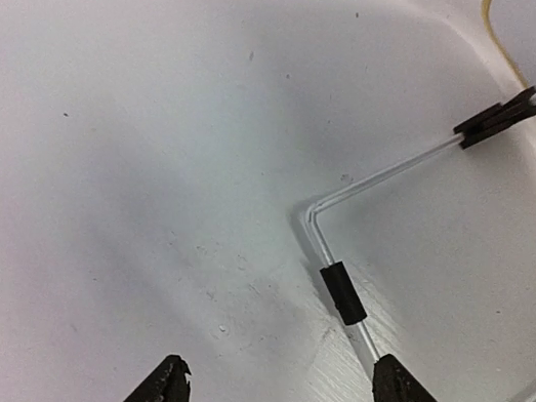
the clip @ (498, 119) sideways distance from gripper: right by 12.3 centimeters
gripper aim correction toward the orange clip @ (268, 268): orange clip not visible
